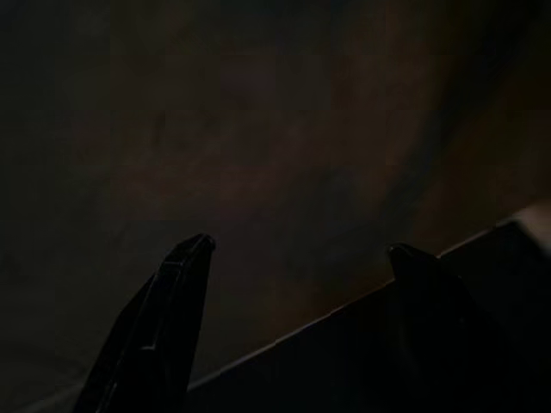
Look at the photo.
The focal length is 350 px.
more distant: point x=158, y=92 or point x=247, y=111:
point x=247, y=111
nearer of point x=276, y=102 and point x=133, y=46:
point x=133, y=46
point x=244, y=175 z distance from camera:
24.9 centimeters
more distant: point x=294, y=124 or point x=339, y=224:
point x=339, y=224
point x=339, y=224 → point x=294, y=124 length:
12.8 centimeters
